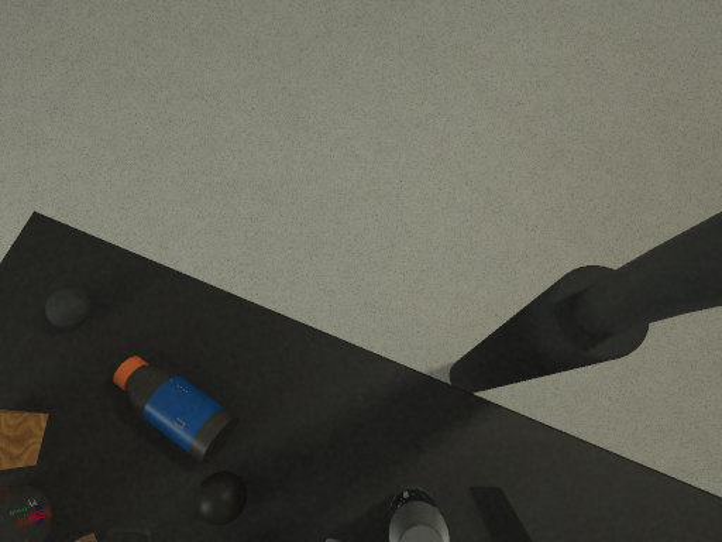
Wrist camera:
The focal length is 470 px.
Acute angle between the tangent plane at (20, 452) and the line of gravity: 0°
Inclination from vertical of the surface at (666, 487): 90°
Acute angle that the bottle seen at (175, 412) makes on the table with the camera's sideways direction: 33°
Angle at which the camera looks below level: 73°
